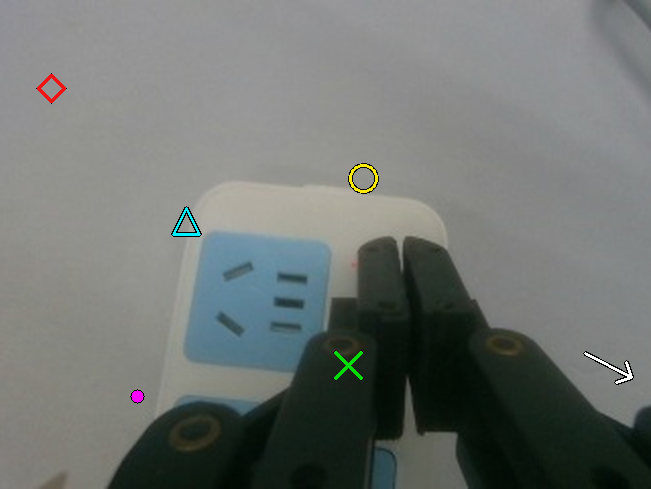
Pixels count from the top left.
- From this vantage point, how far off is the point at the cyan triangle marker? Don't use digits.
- Fifteen centimetres
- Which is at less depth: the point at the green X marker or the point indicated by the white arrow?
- The point at the green X marker
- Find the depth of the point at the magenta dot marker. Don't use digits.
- Fourteen centimetres
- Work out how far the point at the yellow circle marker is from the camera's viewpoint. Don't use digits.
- Fifteen centimetres
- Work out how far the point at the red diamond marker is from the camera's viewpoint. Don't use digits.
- Sixteen centimetres
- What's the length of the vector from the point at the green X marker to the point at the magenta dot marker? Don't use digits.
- Ten centimetres
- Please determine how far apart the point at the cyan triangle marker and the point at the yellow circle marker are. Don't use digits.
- Six centimetres
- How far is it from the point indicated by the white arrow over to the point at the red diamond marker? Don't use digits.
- Twenty-two centimetres
